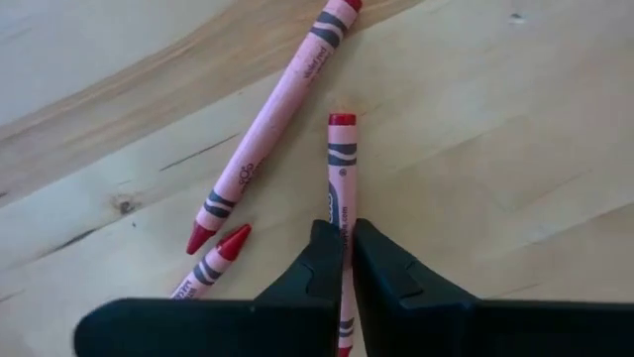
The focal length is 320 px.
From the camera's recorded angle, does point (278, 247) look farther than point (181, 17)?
Yes

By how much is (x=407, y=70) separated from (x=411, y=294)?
2.26 inches

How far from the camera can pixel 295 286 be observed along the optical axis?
63 millimetres

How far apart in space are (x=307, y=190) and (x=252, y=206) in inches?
0.68

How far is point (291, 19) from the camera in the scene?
81mm

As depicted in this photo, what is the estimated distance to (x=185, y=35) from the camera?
0.268 feet

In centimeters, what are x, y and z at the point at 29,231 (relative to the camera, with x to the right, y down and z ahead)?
(-8.8, 1.5, 9.7)

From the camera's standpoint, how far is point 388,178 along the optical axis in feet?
0.31

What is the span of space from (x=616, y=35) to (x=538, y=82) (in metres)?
0.02

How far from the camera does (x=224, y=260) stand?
9.7 cm

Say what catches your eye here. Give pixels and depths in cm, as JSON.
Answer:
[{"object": "red crayon", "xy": [342, 160], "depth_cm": 8.8}]

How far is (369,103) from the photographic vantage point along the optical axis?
3.47 inches

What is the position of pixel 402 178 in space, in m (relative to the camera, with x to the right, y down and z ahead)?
(0.025, -0.001, 0.095)

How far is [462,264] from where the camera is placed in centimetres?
10.4

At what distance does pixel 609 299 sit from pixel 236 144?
0.14 m

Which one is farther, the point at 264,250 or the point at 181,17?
the point at 264,250

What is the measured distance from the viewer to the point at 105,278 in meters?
0.10
